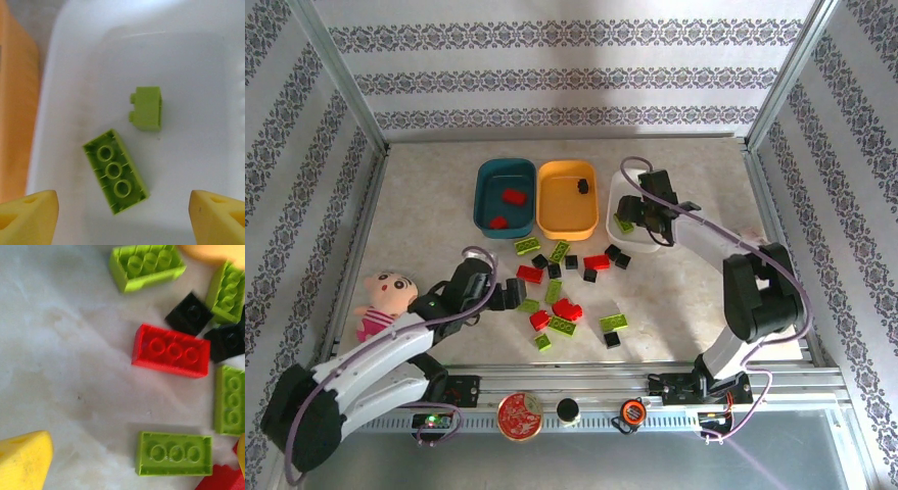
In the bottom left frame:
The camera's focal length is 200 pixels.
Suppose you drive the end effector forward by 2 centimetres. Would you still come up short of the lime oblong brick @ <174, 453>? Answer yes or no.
Yes.
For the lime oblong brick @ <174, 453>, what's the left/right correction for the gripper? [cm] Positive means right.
+2.4
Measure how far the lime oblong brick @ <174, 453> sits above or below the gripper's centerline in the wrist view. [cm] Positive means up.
-6.0
